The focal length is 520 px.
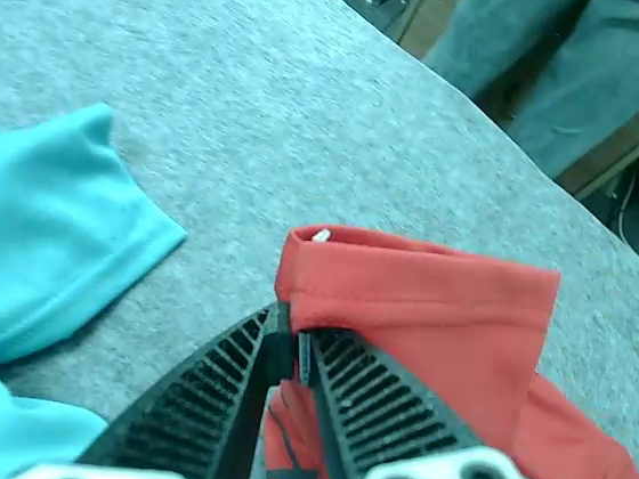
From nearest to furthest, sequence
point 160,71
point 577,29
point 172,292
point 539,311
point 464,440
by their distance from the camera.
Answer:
point 464,440 → point 539,311 → point 172,292 → point 160,71 → point 577,29

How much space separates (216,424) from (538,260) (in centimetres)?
28.8

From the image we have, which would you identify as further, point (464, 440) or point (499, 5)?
point (499, 5)

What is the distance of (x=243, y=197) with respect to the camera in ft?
0.928

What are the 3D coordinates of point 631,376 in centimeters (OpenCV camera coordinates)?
(18.7, 8.3, 31.5)

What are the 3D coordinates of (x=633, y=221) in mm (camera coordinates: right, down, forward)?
(863, -49, 1437)

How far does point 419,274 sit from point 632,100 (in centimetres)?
77.4

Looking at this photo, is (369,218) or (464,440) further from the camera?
(369,218)

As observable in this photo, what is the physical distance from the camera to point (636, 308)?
0.342m

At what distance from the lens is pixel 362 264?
0.416ft

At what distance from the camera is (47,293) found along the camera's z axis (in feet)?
0.698

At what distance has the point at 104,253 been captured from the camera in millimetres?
233

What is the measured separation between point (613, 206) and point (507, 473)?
1569mm

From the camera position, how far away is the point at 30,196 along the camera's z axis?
21.6 cm

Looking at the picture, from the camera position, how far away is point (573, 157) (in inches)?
33.05

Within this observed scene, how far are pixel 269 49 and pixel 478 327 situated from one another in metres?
0.262

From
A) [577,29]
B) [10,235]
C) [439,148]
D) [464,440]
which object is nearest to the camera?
[464,440]

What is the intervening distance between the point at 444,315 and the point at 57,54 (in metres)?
0.264

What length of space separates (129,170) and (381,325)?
0.622 ft

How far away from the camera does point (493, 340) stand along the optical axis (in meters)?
0.139

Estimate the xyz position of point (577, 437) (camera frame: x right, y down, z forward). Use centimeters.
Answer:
(12.5, 9.6, 25.4)

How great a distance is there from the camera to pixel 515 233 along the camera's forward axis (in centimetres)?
33.6

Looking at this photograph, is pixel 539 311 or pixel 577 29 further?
pixel 577 29
